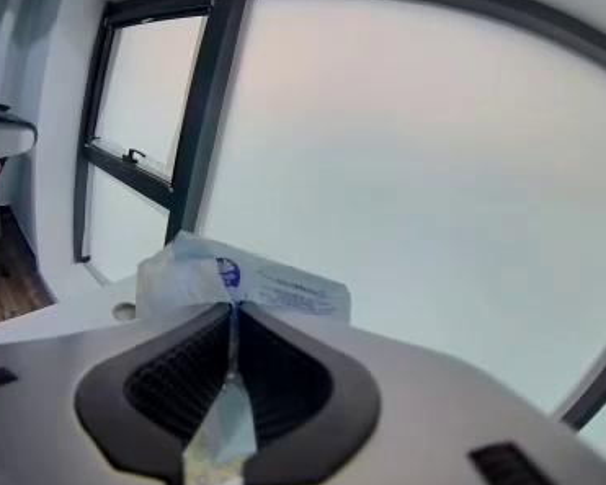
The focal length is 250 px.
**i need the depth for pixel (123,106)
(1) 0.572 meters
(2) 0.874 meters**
(2)

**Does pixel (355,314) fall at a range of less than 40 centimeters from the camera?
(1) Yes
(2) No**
(2)

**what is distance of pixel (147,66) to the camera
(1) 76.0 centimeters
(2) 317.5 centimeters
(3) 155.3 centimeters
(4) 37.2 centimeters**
(1)

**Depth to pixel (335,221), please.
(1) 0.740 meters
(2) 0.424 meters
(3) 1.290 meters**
(1)

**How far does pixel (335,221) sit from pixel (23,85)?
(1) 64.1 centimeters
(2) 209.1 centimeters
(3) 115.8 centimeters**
(2)

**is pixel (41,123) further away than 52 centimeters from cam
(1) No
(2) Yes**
(2)

